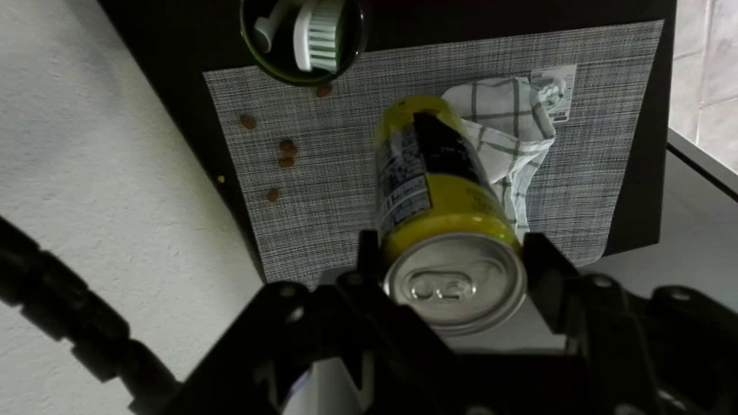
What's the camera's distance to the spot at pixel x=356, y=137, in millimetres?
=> 461
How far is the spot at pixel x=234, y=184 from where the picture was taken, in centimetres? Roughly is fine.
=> 49
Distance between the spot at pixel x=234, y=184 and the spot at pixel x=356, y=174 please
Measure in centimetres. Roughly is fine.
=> 14
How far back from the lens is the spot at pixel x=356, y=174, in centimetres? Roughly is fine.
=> 49
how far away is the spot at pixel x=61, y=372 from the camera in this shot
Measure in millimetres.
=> 275
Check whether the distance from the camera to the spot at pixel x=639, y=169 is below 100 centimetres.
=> Yep
